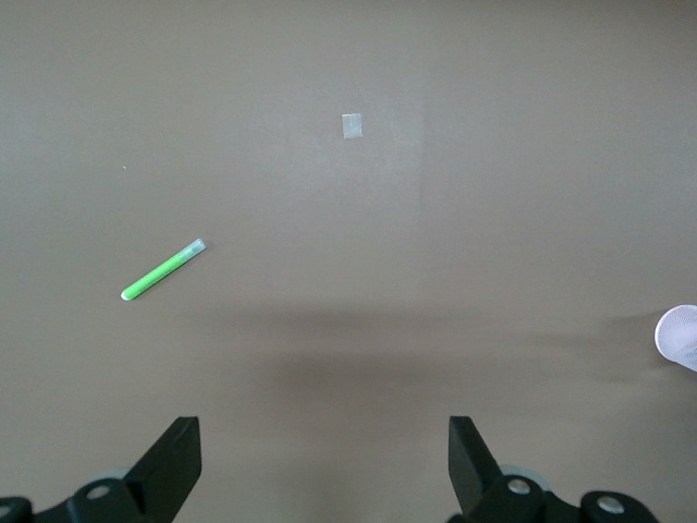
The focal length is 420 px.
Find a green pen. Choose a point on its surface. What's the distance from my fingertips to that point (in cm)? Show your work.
Where the fingertips would meet: at (325, 425), depth ≈ 16.4 cm
Green pen: at (162, 270), depth ≈ 55.8 cm
Forward = object depth - fingertip depth = 55.8 - 16.4 = 39.4 cm
Right of the fingertips ≈ -24.0 cm
Down from the fingertips ≈ -5.6 cm
Total distance = √(forward² + right² + down²) = √(39.4² + (-24.0)² + (-5.6)²) = 46.5 cm
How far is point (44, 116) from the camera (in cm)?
53.7
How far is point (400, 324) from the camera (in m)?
0.572
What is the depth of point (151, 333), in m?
0.576
